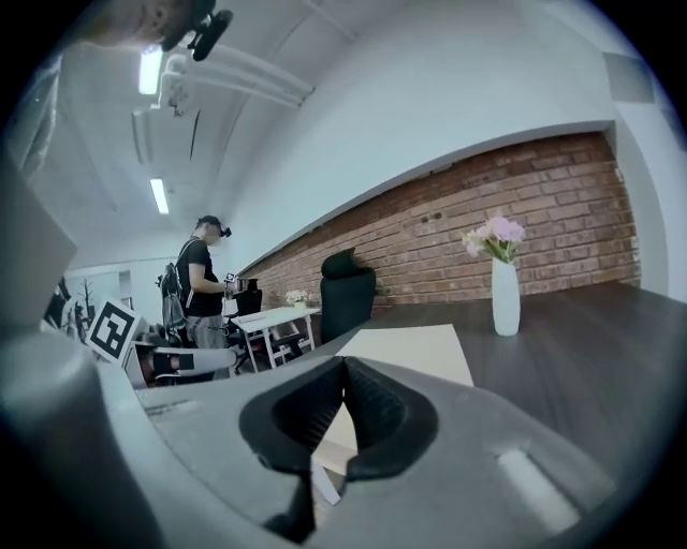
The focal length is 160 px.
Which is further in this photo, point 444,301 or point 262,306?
point 262,306

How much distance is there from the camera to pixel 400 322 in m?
0.635

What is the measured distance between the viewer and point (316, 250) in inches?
54.69

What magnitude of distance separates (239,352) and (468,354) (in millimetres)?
2574

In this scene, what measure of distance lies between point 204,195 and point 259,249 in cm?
232.7

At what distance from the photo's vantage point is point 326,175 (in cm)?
103.2

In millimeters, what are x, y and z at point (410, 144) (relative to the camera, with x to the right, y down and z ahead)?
(325, -643, 637)

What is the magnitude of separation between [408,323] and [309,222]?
3.281ft

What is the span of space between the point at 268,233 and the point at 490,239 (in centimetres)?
191.7

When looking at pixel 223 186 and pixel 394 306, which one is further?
pixel 223 186

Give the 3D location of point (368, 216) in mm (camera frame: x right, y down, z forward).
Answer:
(157, -378, 1001)

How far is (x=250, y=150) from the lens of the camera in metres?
1.898

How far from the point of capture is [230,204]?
10.212ft

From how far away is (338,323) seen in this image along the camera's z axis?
1055 mm

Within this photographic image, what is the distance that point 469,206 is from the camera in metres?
0.617

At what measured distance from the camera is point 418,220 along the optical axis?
798mm

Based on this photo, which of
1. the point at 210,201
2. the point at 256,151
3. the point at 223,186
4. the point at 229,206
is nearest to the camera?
the point at 256,151
